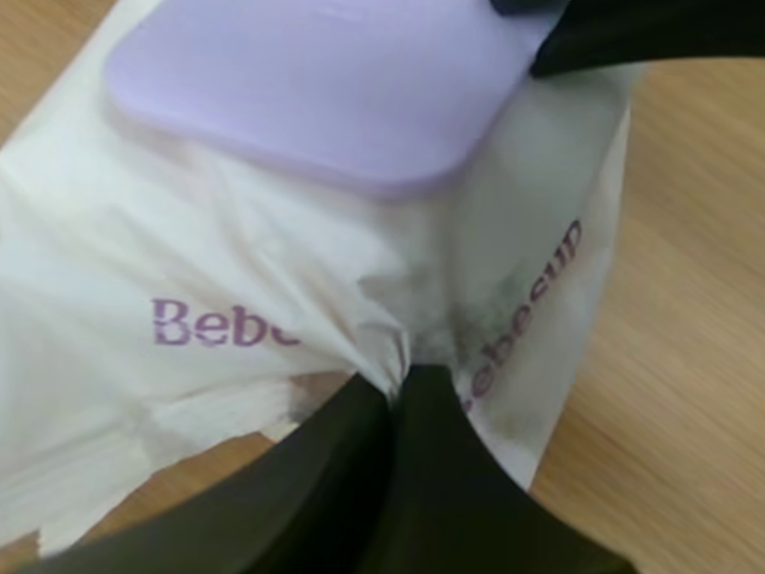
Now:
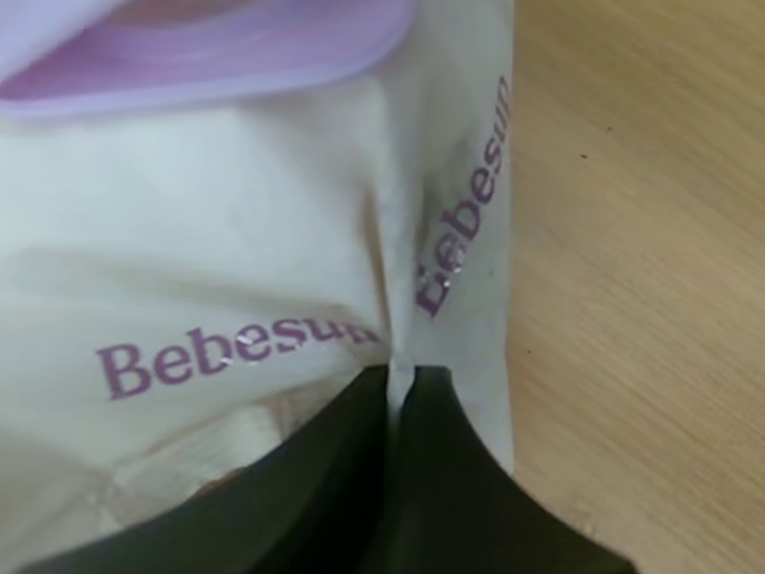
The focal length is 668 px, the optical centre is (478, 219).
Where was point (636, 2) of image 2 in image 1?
hidden
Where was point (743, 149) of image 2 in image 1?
[715, 196]
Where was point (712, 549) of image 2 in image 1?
out of view
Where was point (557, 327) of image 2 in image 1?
hidden
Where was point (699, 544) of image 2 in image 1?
out of view
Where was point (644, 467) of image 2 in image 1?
[613, 507]
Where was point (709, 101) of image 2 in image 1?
[684, 149]
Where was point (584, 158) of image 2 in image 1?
hidden
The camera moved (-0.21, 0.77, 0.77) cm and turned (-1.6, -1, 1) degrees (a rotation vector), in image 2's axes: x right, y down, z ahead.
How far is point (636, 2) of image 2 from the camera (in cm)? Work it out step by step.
Match in image 1: hidden, so can't triangulate
Estimated depth ≈ 24.8 cm
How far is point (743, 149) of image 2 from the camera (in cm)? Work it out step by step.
Match in image 1: (715, 196)
Lens distortion: small
With the camera's turn undone = (715, 196) rotated by (1.6, 1, -1) degrees = (728, 173)
Shift in y = 173 - 149 = 24 px
Pixels from centre = 173 - 219 = -46 px
Depth = (focal length * move down - pixels from centre * move ahead) / shift = (668 * 0.77 - (-46) * 0.77) / 24 = (514.36 - (-35.42)) / 24 = 549.78 / 24 = 22.9 cm
